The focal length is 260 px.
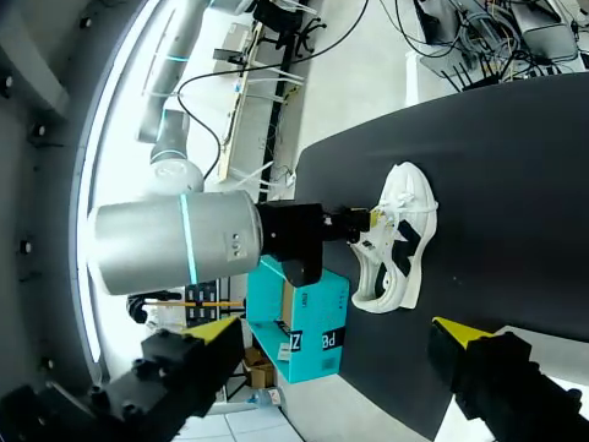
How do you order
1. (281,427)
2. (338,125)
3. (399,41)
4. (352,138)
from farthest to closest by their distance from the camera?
(281,427), (338,125), (399,41), (352,138)

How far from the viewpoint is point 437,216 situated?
1.360 ft

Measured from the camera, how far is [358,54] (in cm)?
196.4

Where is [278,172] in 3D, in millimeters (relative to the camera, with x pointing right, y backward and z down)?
(-215, -3333, -638)

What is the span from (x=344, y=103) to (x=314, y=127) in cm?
53.0

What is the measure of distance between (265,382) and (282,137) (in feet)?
10.849

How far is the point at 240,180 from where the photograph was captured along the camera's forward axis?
335.6cm

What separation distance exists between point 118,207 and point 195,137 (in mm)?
3262

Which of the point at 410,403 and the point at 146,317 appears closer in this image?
the point at 410,403

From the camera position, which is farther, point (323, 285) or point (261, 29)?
point (261, 29)

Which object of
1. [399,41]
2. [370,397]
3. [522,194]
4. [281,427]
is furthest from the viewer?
[281,427]

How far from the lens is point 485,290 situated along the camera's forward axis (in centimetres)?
31.1

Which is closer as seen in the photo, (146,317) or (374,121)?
(374,121)

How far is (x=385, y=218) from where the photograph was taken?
0.417 metres

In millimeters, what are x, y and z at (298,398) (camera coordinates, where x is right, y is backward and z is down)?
(-31, -2453, 2022)

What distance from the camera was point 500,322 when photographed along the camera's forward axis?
27.7 centimetres

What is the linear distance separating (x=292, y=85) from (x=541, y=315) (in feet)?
12.360

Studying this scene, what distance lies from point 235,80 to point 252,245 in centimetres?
367.9

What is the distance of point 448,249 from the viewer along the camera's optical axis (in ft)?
1.271

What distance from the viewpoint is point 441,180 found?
1.352 ft

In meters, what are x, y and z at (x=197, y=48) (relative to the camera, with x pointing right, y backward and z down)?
(-1.514, -2.968, -2.501)

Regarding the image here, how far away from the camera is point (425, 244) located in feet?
1.393

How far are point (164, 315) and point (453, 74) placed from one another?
134.68 inches
